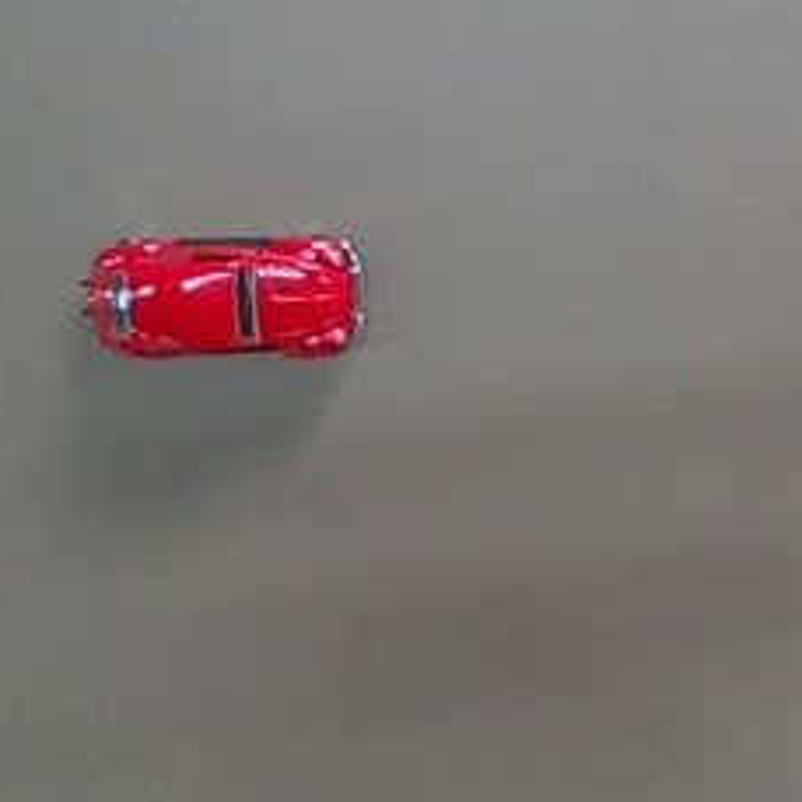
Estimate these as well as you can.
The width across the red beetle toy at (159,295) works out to 4.3 centimetres.
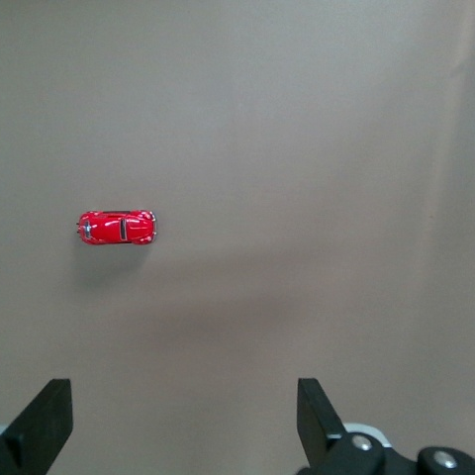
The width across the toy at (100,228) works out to 4.3 centimetres.
